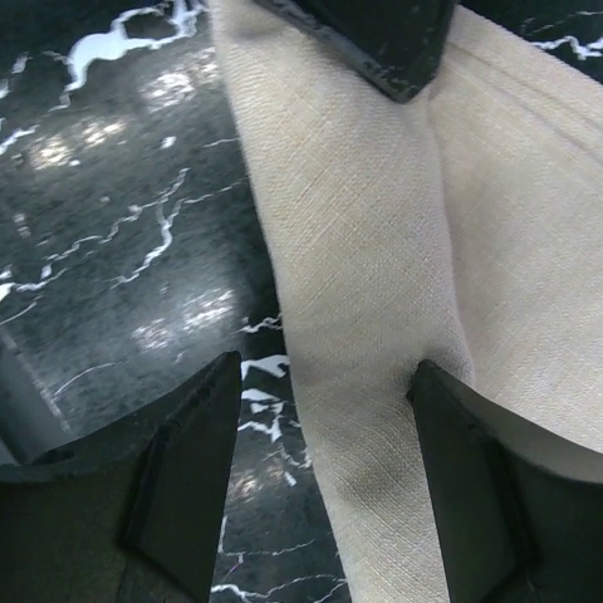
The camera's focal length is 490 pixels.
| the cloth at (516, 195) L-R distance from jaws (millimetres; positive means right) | 60 |
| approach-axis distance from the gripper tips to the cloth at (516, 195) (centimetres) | 4.1 |
